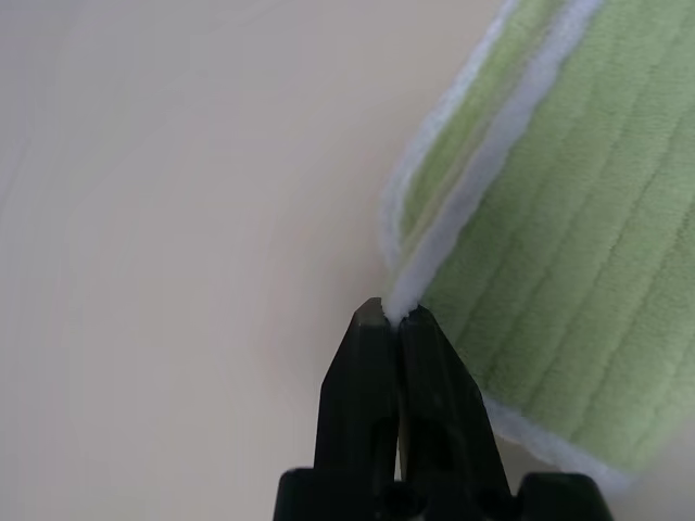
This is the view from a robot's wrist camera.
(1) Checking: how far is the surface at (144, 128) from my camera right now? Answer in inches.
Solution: ~11 in
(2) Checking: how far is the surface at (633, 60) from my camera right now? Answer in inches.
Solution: ~5 in
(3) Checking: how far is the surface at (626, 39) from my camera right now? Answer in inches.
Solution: ~5 in
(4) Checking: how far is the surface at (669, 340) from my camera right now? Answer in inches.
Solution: ~5 in
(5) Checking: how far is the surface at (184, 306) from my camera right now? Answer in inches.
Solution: ~10 in
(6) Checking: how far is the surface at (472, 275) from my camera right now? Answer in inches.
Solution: ~6 in
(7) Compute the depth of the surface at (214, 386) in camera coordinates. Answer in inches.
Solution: ~9 in
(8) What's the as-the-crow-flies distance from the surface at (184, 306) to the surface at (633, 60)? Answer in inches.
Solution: ~9 in
